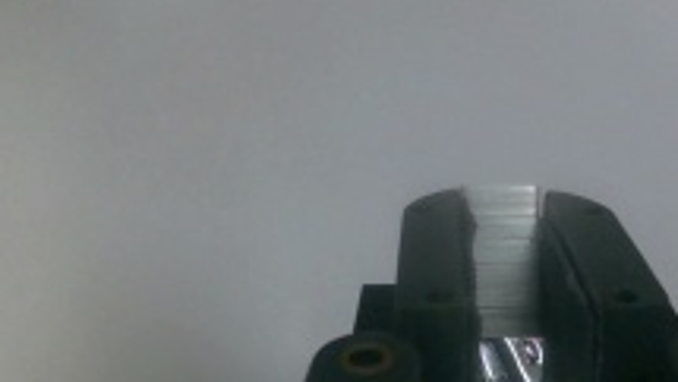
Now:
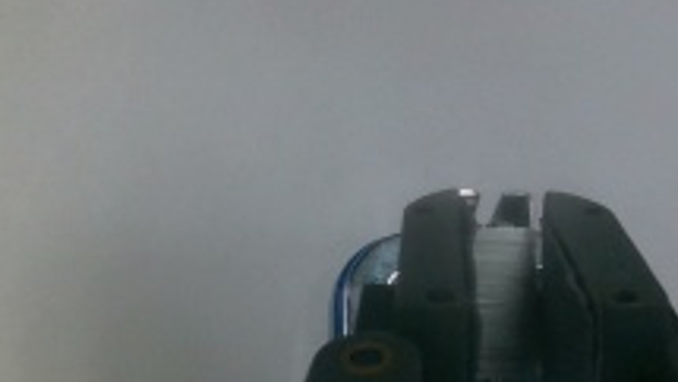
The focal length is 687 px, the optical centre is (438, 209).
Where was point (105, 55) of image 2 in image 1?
[30, 258]
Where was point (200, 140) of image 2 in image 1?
[143, 308]
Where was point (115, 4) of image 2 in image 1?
[25, 209]
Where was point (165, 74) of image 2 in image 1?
[92, 258]
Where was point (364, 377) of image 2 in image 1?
on the gripper
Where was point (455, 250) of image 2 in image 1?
on the gripper
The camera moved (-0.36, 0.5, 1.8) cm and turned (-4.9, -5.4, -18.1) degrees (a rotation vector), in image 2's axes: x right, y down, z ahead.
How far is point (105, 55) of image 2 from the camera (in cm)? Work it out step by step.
Match in image 1: (30, 258)
Lens distortion: small
With the camera's turn undone = (30, 258) rotated by (4.9, 5.4, 18.1) degrees = (124, 86)
Shift in y = 86 - 55 = 31 px
Pixels from centre = 86 - 209 = -123 px
Depth = (focal length * move down - pixels from centre * move ahead) / shift = (687 * 0.5 - (-123) * 1.8) / 31 = (343.5 - (-221.4)) / 31 = 564.9 / 31 = 18.2 cm
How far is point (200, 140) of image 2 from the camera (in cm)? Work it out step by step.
Match in image 1: (143, 308)
Lens distortion: small
With the camera's turn undone = (143, 308) rotated by (4.9, 5.4, 18.1) degrees = (210, 164)
Shift in y = 164 - 140 = 24 px
Pixels from centre = 164 - 209 = -45 px
Depth = (focal length * move down - pixels from centre * move ahead) / shift = (687 * 0.5 - (-45) * 1.8) / 24 = (343.5 - (-81)) / 24 = 424.5 / 24 = 17.7 cm
